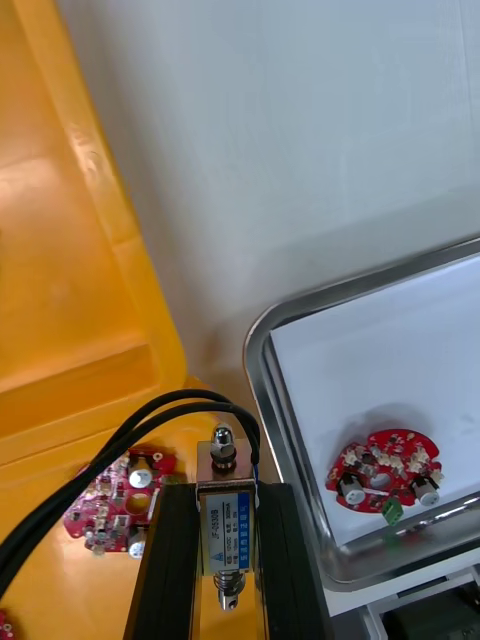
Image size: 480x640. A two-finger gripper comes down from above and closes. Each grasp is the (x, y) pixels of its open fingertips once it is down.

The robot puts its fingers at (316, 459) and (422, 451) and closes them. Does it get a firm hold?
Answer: No

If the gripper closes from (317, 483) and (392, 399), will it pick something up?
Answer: No

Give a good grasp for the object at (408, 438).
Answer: [[339, 499], [417, 420]]

